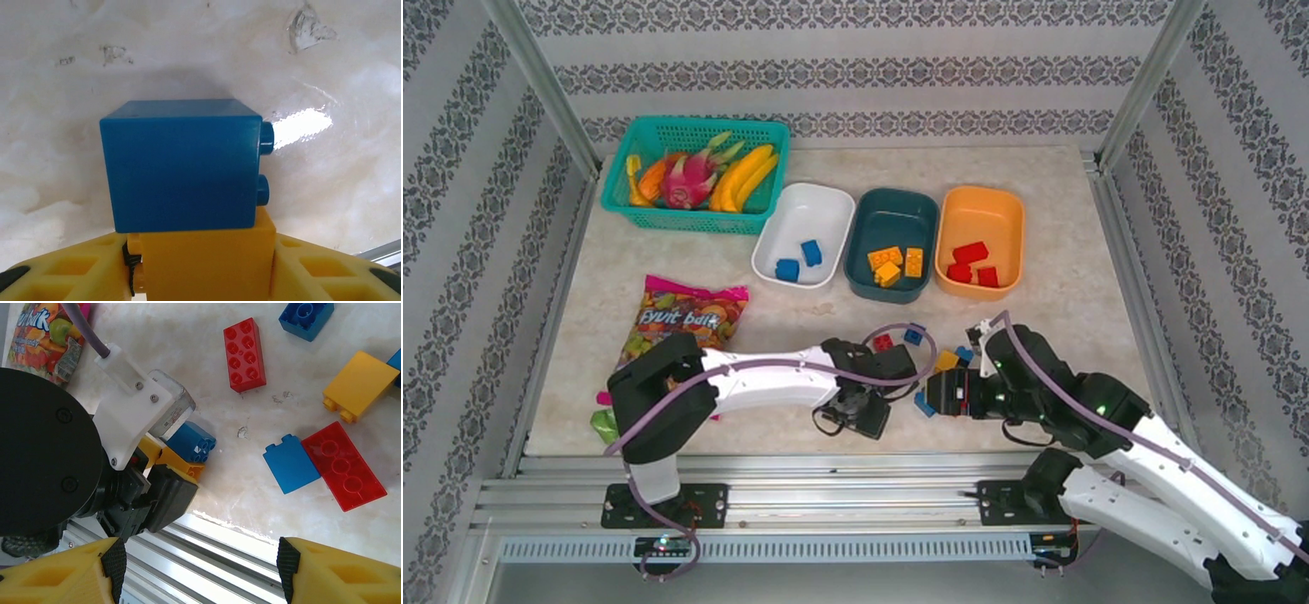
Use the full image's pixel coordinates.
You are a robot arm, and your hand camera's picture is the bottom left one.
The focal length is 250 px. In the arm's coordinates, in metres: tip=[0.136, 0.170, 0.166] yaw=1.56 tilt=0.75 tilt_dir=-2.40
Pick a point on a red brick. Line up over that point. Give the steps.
Red brick: at (244, 354)
Spot straight below the gripper: (293, 504)
Error right in the picture ~ -0.036 m
Error up in the picture ~ 0.144 m
Picture right, in the arm's axes = (cos(yaw), sin(yaw)) = (cos(1.56), sin(1.56)) = (0.011, 1.000)
Picture up, in the arm's axes = (-sin(yaw), cos(yaw)) = (-1.000, 0.011)
Move = error right * picture right + error up * picture up = -0.036 * (0.011, 1.000) + 0.144 * (-1.000, 0.011) = (-0.144, -0.034) m
Goal = tip + move = (0.136, 0.170) + (-0.144, -0.034) = (-0.008, 0.136) m
Length of the move = sqrt((-0.144)**2 + (-0.034)**2) = 0.148 m
Lined up before the move (within 0.02 m)? 0.148 >= 0.02, so no
